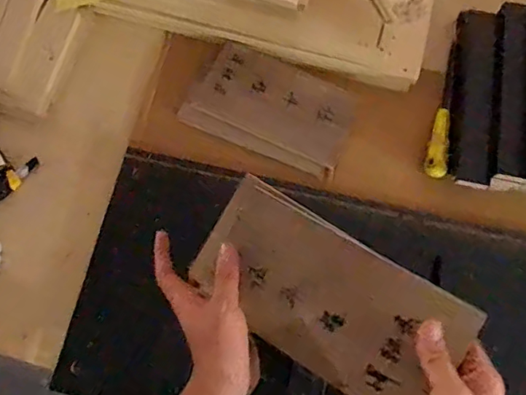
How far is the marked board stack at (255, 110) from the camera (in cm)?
83.8
